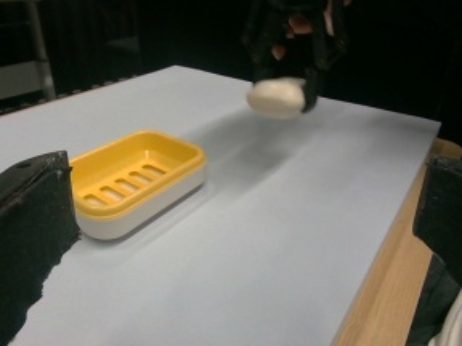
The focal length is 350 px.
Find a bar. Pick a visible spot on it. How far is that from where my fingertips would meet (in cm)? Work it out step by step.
Where the fingertips would meet: pixel (241, 177), depth ≈ 11.4 cm
Bar: pixel (278, 98), depth ≈ 29.8 cm
Forward = object depth - fingertip depth = 29.8 - 11.4 = 18.4 cm
Right of the fingertips ≈ 4.7 cm
Down from the fingertips ≈ -5.5 cm
Straight-line distance = √(forward² + right² + down²) = √(18.4² + 4.7² + (-5.5)²) = 19.8 cm
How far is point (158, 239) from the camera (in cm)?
27.7
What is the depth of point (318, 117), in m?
0.504
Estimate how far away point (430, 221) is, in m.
0.086
